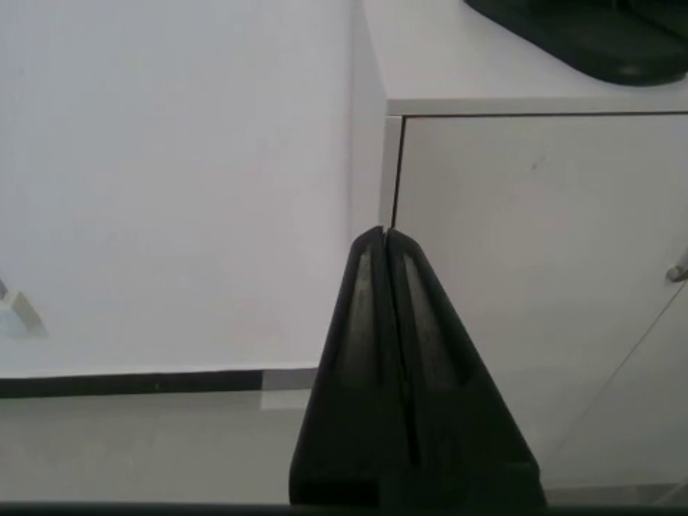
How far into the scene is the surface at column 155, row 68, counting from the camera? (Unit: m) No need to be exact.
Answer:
Roughly 0.49 metres.
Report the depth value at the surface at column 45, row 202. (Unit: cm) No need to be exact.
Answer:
Maybe 58 centimetres.
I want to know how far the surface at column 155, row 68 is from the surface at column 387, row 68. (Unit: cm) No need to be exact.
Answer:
Somewhere around 33 centimetres.
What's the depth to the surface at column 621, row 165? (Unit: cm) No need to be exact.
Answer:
The depth is 28 centimetres.
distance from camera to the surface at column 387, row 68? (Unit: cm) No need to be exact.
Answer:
I'd estimate 26 centimetres.
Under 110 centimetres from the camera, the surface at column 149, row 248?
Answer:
yes
